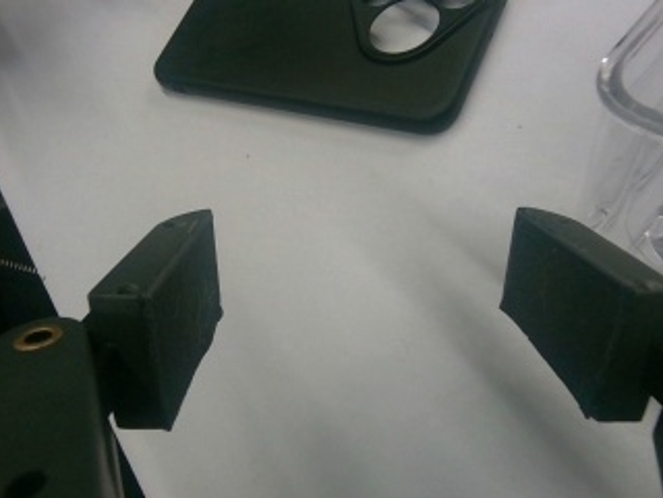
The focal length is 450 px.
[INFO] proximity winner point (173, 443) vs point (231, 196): Point (173, 443).
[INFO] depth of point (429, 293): 5.8 inches.
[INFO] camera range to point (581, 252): 3.1 inches.
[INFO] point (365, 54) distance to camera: 7.2 inches.
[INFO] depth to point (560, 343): 3.3 inches.
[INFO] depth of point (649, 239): 5.1 inches.
